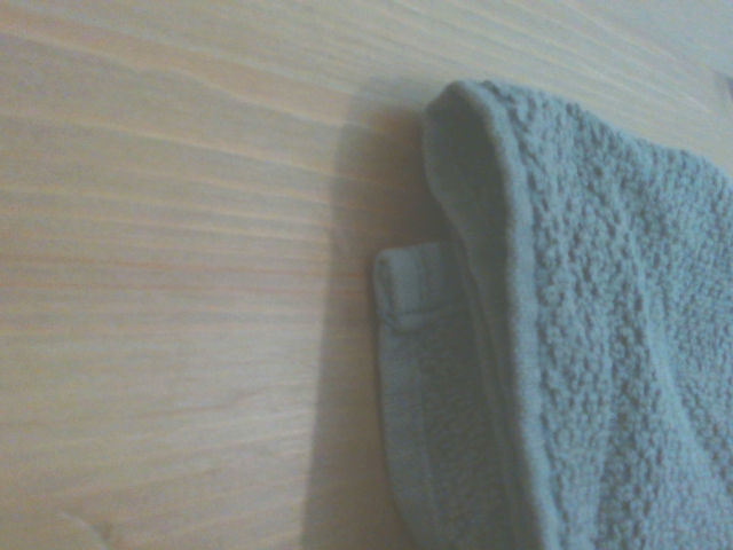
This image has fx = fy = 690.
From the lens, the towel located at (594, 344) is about 0.139 meters away.
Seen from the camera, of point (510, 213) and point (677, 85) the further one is point (677, 85).
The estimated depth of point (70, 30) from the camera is 0.103 meters.
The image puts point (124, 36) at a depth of 0.109 meters.
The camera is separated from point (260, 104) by 0.125 meters.
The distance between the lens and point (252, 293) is 0.120 meters.
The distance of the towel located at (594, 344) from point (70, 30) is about 0.108 meters.
